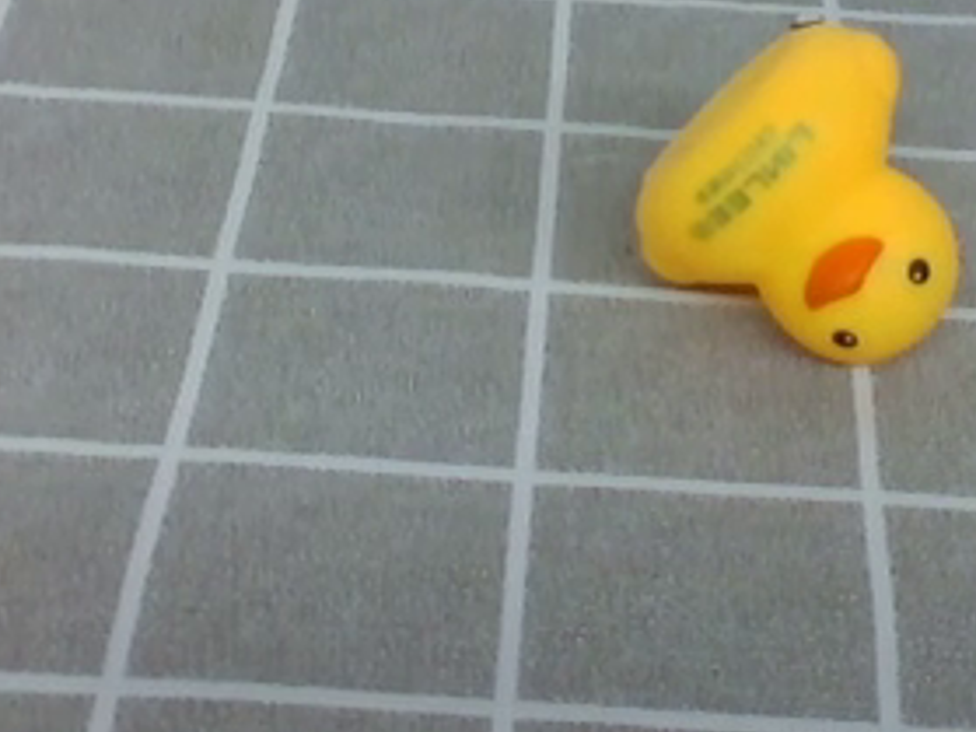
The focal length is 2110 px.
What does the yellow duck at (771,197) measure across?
Approx. 4.3 cm
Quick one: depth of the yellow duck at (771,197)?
Approx. 30.2 cm
